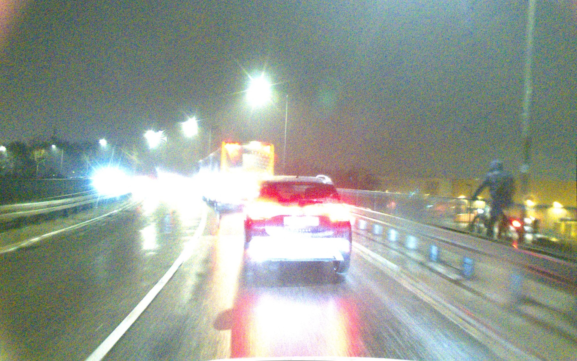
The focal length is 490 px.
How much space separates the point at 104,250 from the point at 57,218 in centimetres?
604

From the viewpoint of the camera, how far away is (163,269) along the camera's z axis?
818 cm

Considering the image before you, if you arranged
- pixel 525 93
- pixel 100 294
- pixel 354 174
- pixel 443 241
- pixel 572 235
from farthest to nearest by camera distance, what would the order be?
pixel 525 93 > pixel 572 235 > pixel 443 241 > pixel 354 174 > pixel 100 294

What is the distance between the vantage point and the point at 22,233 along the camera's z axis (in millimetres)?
12467

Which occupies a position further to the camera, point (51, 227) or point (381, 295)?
point (51, 227)

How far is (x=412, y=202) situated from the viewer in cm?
1756

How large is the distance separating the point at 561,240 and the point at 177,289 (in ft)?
24.5

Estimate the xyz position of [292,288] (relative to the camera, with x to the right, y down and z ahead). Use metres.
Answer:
(-0.01, 1.47, 6.74)

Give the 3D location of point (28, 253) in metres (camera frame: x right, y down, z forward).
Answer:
(-5.63, 1.53, 10.29)

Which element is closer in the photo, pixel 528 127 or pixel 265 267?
pixel 265 267

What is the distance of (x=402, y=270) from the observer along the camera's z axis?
8.19m

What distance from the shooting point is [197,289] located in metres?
6.97

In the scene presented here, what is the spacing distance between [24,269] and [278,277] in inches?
175

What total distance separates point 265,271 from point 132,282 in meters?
2.09

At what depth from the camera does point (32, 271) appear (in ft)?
26.8

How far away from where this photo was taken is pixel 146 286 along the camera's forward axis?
22.3 feet

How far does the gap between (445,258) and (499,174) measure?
2070 millimetres

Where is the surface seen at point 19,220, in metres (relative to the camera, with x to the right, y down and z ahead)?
(-7.11, 1.06, 12.58)

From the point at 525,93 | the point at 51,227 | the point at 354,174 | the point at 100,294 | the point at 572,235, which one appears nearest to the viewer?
the point at 100,294

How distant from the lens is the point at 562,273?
4.86m

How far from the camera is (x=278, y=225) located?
6888 mm

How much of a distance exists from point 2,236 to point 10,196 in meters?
8.12

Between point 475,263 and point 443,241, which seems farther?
point 443,241
